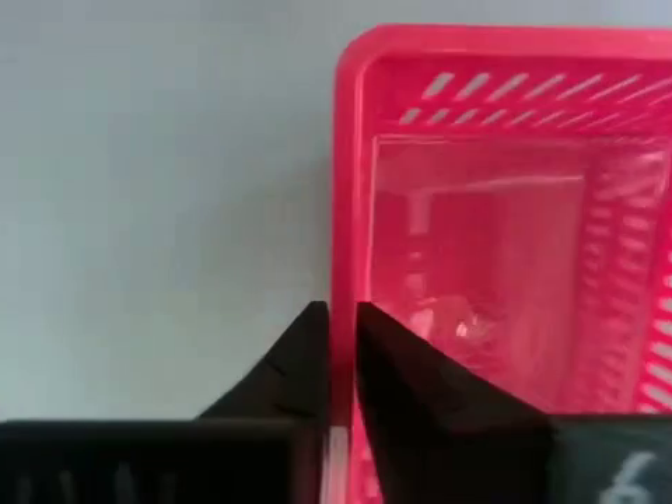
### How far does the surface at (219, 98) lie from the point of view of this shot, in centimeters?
13.2cm.

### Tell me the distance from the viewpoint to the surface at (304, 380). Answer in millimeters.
69mm.

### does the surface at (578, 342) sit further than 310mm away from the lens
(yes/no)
No.

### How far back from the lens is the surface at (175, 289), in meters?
0.144m.

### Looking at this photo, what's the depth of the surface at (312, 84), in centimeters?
13.2cm.

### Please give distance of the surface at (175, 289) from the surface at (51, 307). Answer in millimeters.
43mm.

